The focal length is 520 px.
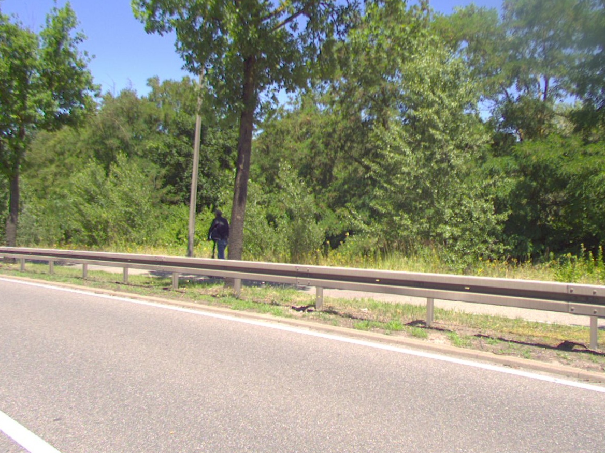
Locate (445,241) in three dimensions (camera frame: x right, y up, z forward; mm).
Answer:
(4704, -484, 16779)

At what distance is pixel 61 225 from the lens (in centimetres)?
3462

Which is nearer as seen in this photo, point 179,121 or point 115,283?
point 115,283

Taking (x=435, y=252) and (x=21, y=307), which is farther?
(x=435, y=252)

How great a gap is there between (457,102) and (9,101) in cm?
1660

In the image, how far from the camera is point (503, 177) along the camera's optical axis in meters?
18.9

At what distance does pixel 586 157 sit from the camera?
16.1 m

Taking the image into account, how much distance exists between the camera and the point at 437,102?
49.4 feet

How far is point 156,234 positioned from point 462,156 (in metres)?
16.9

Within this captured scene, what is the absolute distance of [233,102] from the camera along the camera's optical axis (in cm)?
1032

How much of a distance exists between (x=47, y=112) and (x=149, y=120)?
20.9 metres

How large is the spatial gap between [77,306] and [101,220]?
2128 centimetres

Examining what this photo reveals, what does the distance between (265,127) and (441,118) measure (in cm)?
514

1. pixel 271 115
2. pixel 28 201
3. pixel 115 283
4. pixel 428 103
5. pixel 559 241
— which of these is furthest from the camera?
pixel 28 201

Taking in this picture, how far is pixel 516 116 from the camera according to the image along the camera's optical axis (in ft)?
67.4

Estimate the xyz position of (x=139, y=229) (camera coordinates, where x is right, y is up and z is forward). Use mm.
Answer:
(-8021, -144, 26019)

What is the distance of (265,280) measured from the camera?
849 centimetres

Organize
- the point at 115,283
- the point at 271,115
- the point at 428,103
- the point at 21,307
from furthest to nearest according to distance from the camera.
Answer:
the point at 428,103, the point at 271,115, the point at 115,283, the point at 21,307

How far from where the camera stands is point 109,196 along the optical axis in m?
30.0

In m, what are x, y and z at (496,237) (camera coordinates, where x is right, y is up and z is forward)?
(7.30, -0.38, 19.02)

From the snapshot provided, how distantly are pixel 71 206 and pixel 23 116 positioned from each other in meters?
18.9

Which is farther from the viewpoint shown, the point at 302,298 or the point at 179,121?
the point at 179,121

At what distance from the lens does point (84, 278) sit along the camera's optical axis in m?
13.6
